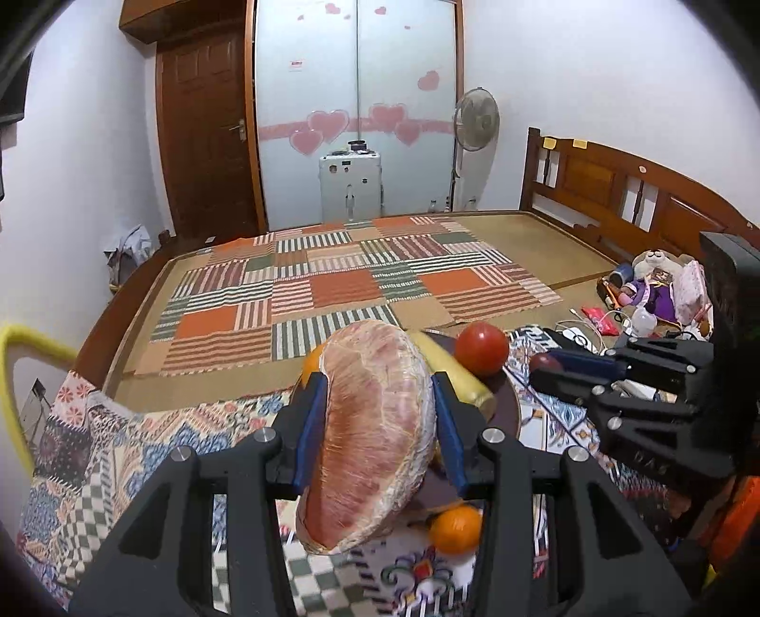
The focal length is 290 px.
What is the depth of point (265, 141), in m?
1.604
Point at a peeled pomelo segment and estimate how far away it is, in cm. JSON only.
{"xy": [375, 455], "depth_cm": 8.6}
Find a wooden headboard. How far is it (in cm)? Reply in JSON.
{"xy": [611, 193], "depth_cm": 94.0}
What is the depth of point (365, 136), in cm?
178.2
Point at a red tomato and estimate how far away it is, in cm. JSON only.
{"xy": [481, 348], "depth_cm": 23.5}
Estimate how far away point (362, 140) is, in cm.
161.8
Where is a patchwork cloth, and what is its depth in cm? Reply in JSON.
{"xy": [265, 298], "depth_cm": 75.4}
